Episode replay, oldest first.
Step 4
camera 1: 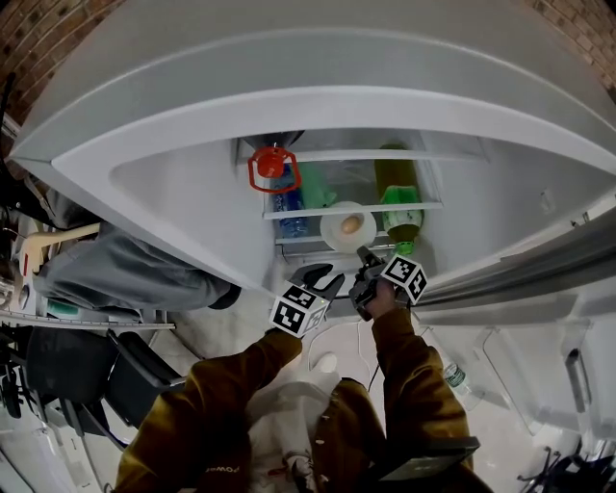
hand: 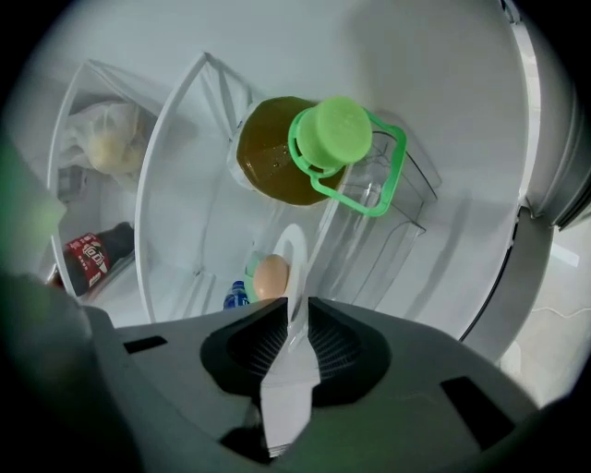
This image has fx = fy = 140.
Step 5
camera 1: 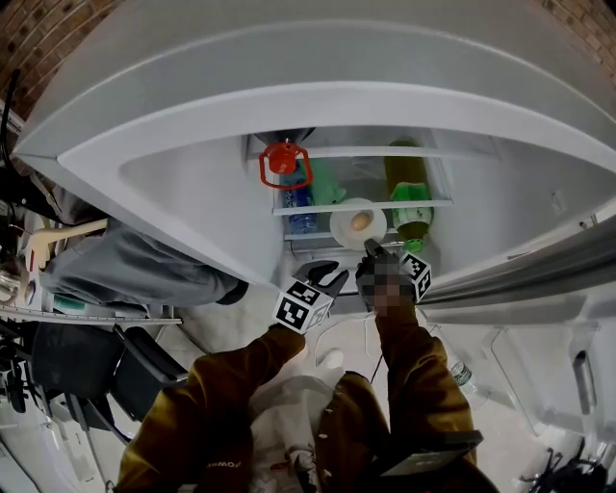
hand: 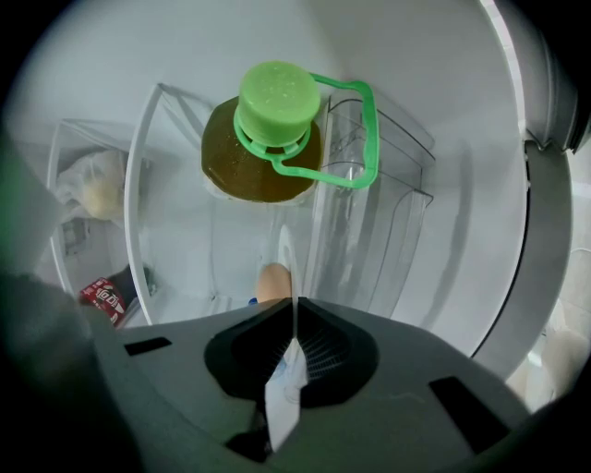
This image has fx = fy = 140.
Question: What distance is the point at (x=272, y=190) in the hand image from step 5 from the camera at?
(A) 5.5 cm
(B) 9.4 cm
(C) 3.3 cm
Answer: (B) 9.4 cm

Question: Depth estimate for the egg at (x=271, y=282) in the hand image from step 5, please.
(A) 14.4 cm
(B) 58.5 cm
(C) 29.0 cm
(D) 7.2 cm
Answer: (A) 14.4 cm

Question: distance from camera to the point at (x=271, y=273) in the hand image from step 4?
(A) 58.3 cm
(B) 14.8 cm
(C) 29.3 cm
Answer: (B) 14.8 cm

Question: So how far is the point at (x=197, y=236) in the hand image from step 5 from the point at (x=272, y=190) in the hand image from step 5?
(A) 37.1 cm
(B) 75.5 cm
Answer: (A) 37.1 cm

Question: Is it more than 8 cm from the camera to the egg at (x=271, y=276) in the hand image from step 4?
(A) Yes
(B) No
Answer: (A) Yes

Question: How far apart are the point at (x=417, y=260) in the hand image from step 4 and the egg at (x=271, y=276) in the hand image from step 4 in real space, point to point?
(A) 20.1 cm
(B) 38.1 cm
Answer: (A) 20.1 cm

